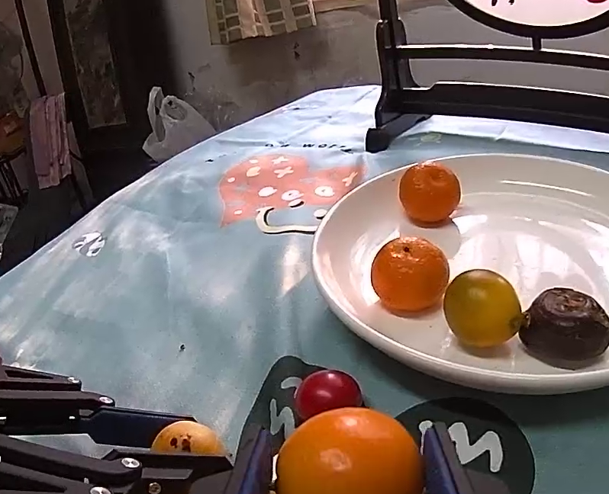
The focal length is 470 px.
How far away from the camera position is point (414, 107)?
539 mm

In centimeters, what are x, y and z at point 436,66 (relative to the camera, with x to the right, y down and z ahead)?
(32.4, -47.2, 111.0)

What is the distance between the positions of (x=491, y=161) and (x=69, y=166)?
6.357ft

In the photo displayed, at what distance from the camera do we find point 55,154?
5.913ft

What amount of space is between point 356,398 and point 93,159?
1.942 metres

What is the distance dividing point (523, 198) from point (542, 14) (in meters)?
0.226

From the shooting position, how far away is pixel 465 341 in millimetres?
217

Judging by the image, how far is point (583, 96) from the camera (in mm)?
418

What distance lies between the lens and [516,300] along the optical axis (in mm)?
207

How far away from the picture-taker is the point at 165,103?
122.3cm

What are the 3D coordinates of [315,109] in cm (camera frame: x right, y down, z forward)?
(1.4, -21.3, 70.2)

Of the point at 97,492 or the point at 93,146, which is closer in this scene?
the point at 97,492

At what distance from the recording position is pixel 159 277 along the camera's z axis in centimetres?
36.3

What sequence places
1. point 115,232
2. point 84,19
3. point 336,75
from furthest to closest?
1. point 84,19
2. point 336,75
3. point 115,232

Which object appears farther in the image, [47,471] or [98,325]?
[98,325]

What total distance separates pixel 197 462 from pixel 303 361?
9.5 centimetres

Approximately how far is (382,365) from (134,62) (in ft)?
5.170

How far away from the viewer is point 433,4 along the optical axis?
3.401 feet

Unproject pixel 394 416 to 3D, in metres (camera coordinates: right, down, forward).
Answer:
(0.042, 0.079, 0.207)

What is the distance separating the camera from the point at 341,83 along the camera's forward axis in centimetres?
129.8

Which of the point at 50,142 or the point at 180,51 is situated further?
the point at 50,142

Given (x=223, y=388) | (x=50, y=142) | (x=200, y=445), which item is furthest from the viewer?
(x=50, y=142)

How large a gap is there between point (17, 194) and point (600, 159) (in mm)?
3340
